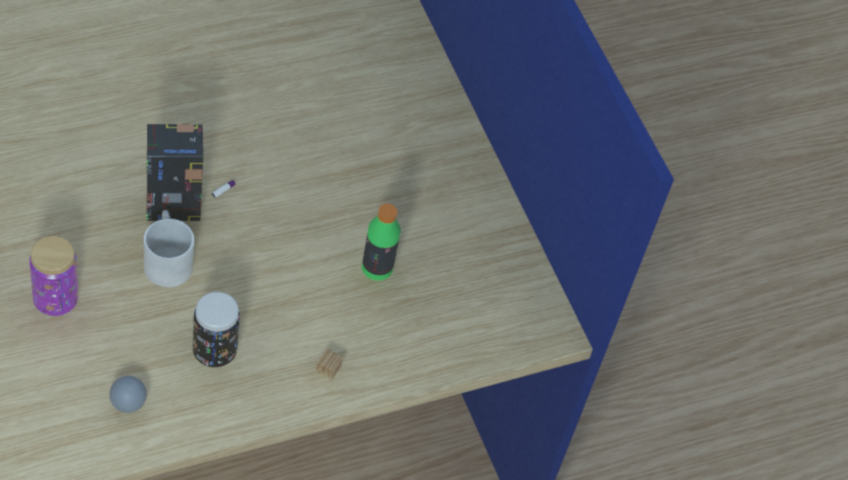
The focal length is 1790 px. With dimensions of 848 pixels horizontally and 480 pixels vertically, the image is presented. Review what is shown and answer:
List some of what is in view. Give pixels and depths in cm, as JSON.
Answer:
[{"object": "jar", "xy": [54, 275], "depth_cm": 273.0}, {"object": "mug", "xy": [168, 252], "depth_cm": 291.3}]

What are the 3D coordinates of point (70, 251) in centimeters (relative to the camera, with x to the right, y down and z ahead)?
(-54.2, 1.8, 273.9)

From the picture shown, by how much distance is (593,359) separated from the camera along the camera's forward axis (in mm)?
2921

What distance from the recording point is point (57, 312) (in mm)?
2806

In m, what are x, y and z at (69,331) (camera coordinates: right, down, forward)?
(-0.556, 0.144, 2.807)

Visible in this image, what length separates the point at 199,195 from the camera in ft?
9.530

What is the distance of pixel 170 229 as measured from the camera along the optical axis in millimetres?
2880

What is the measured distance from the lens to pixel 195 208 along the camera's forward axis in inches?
115.45

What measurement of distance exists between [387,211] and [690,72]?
1580mm

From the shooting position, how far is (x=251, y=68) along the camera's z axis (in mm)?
3169

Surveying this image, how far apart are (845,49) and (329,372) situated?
79.69 inches

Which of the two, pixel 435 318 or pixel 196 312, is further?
pixel 435 318

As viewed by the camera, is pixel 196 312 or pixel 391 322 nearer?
pixel 196 312

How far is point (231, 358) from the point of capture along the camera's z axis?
2.798 meters

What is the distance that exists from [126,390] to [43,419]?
0.137 meters

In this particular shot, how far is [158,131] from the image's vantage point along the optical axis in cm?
284.2

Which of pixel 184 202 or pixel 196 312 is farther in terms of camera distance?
pixel 184 202

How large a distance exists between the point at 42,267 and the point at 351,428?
983 millimetres
